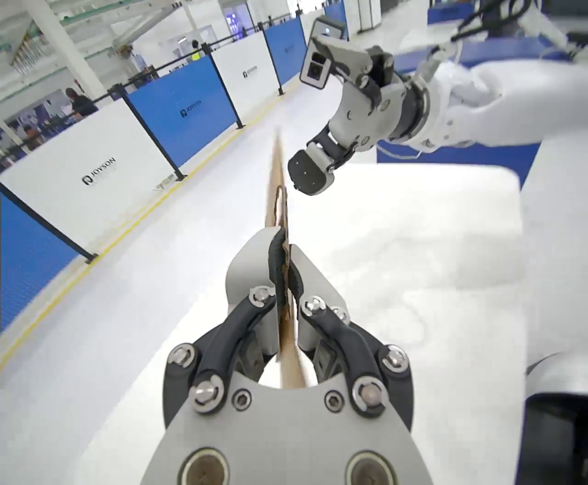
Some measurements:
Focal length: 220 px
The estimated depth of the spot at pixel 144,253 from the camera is 6.4ft.
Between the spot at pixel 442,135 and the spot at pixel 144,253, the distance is 7.4ft.
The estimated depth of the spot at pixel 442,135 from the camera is 0.8ft.
